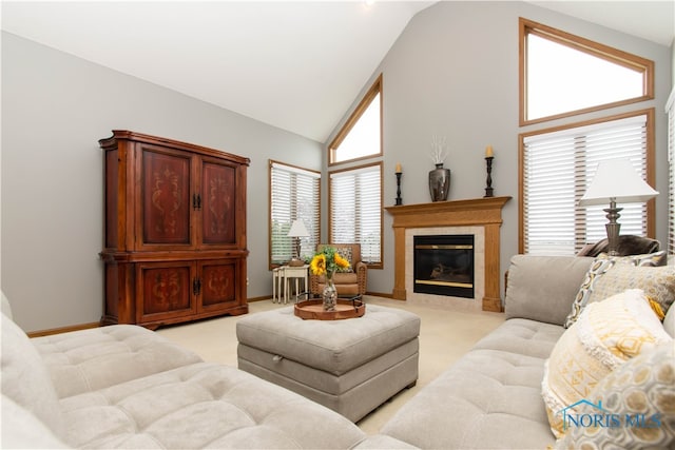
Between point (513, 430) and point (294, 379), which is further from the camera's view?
point (294, 379)

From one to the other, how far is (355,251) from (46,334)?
374cm

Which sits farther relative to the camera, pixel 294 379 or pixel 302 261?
pixel 302 261

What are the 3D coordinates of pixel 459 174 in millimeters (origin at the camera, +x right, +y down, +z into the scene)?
(1680, -698, 4785)

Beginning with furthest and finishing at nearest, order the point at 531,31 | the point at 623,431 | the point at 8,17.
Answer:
the point at 531,31
the point at 8,17
the point at 623,431

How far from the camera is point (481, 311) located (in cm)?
446

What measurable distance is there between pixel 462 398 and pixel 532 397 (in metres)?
0.21

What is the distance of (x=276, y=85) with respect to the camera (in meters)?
4.95

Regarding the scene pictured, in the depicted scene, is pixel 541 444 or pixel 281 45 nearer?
pixel 541 444

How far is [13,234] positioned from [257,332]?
2744 mm

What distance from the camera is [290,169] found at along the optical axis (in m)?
5.73

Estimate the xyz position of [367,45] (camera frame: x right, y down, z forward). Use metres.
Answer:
(0.45, -2.68, 5.20)

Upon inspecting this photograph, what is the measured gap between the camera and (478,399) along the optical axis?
110 centimetres

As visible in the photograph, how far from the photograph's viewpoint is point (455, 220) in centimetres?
475

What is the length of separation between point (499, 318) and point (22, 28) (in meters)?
5.64

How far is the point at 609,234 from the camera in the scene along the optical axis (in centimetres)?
254

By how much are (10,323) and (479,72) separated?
5172 mm

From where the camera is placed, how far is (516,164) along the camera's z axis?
4332 mm

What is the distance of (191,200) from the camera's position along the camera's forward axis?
3.87m

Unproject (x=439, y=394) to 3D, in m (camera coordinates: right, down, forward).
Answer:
(0.33, 0.56, 1.13)

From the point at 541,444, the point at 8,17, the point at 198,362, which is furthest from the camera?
the point at 8,17

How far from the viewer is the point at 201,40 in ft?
12.9

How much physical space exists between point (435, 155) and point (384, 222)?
4.25ft
